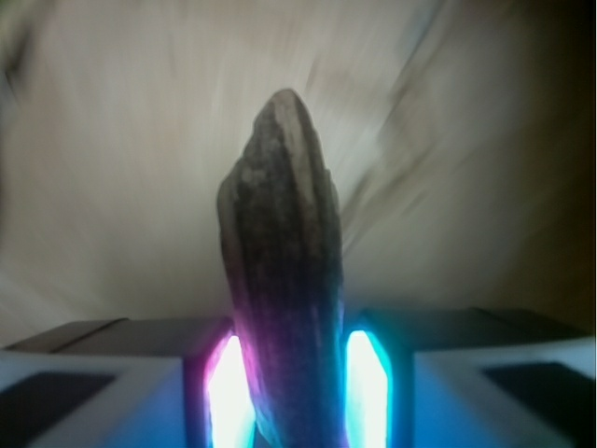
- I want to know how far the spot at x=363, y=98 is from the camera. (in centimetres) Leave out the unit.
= 8.9
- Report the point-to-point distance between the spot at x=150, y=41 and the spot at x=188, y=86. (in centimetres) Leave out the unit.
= 1.7
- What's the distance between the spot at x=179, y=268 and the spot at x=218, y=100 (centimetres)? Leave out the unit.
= 5.2
